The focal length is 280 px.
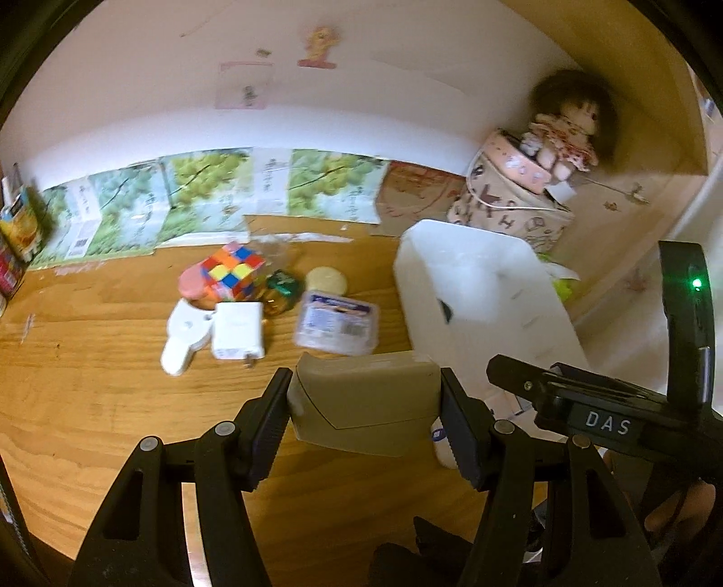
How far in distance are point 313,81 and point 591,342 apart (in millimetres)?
651

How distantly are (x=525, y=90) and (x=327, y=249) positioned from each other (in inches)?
17.57

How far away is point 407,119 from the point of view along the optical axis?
0.354 m

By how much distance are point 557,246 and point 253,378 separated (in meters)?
0.583

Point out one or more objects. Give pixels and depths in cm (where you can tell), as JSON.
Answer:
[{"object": "beige box", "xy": [366, 398], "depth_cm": 9.9}, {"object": "bench", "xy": [113, 384]}]

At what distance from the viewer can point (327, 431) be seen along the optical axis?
0.102 metres

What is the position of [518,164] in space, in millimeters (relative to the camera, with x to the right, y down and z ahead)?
(239, -210, 336)

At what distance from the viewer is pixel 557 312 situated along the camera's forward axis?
1.153 feet

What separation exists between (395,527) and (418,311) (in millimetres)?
248

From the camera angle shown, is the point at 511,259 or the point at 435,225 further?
the point at 511,259

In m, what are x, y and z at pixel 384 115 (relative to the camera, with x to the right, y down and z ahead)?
(0.033, -0.276, 0.342)

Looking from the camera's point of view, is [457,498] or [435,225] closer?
[457,498]

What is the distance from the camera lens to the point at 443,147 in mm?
405

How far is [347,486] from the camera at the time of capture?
0.233 m

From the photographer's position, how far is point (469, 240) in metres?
0.400

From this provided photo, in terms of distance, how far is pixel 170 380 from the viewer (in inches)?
9.49

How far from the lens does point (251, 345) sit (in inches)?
10.38

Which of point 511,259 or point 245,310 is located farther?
point 511,259
